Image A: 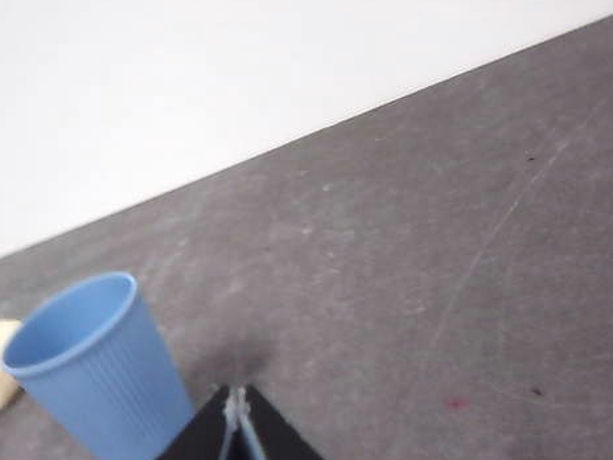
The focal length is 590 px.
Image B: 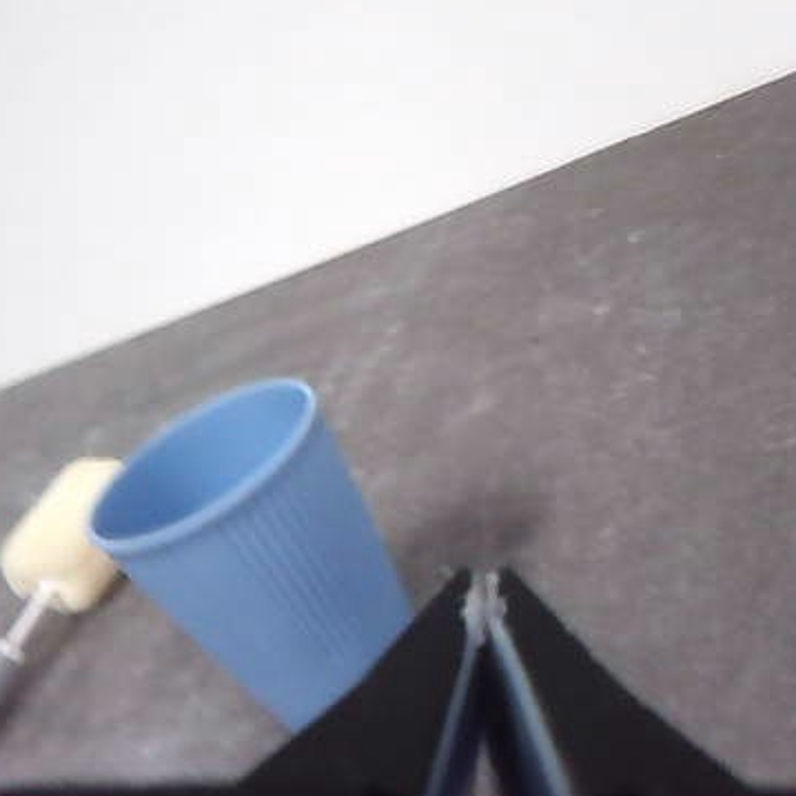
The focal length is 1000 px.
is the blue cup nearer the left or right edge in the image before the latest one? Left.
